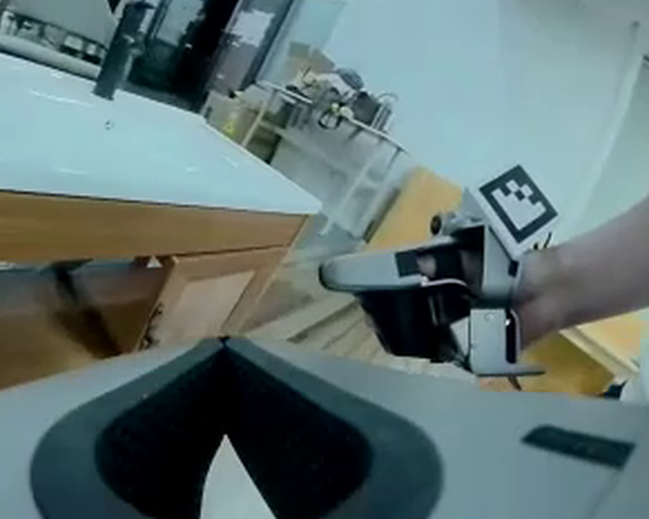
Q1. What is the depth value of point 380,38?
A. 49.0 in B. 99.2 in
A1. B

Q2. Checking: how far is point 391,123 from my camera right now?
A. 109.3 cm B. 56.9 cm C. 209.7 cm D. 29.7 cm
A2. C

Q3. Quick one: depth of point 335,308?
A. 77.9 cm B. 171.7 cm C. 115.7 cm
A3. B

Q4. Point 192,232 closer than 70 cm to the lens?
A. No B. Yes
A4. B

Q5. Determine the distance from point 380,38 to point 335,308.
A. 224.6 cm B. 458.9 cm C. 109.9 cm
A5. A

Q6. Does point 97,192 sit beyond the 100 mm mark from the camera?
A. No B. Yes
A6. B

